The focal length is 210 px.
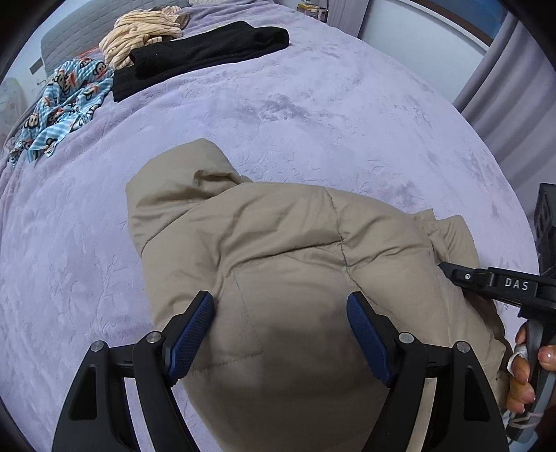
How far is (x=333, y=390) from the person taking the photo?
0.104 meters

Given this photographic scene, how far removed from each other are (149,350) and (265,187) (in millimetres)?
135

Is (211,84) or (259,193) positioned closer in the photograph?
(259,193)

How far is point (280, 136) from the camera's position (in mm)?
287

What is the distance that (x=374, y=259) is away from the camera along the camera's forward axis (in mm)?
149

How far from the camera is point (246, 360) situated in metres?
0.108

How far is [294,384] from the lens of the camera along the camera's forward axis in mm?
104

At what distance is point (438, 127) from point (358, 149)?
0.286 metres

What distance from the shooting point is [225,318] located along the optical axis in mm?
118

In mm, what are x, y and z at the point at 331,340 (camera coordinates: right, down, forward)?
(31, 61, 116)

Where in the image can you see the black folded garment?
(209, 52)

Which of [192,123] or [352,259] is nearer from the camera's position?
[352,259]

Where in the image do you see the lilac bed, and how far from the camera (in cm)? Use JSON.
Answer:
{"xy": [330, 115], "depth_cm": 30.9}

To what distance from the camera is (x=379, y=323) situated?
0.275 feet

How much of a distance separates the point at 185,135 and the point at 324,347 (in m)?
0.330

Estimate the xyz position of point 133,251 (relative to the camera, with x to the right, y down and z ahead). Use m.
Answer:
(-0.180, 0.016, 0.219)

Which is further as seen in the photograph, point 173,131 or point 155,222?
point 173,131

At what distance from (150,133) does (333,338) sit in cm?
38.4

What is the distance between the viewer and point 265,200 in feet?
0.515
